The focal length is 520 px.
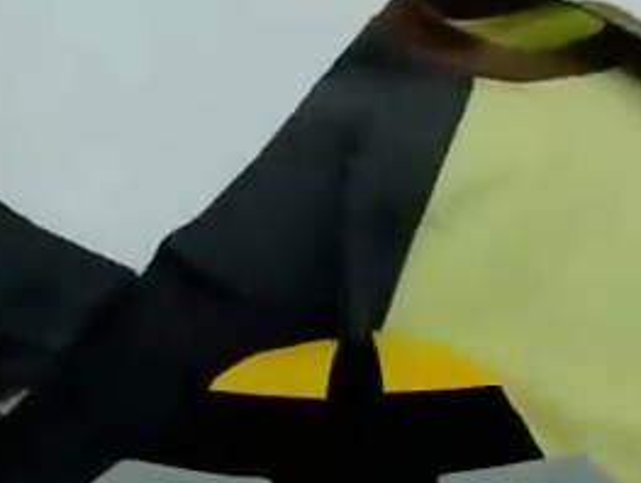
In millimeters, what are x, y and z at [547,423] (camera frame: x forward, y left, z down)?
(111, -52, 46)

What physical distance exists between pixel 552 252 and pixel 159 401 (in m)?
0.113

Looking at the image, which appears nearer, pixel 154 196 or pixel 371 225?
pixel 371 225

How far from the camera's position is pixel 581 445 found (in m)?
0.106

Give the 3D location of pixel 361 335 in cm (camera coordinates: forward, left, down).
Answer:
(12.6, -1.0, 2.3)

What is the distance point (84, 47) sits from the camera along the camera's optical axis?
0.237 metres

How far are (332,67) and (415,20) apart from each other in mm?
39

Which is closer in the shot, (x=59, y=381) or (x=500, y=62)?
(x=59, y=381)

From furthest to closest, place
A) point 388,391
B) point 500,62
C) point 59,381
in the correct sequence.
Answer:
1. point 500,62
2. point 59,381
3. point 388,391

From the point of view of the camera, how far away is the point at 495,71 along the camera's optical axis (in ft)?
0.596

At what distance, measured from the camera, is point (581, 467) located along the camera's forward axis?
6.5cm

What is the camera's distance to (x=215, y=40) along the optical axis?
22.8 centimetres

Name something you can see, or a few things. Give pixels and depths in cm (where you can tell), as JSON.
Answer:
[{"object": "brown collar band", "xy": [495, 3]}, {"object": "dark sleeve", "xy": [42, 332], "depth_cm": 13.3}]

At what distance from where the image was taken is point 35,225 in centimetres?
16.0

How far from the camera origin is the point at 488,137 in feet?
0.547

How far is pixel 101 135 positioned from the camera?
195 mm

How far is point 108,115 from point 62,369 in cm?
11.6

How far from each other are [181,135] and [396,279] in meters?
0.101
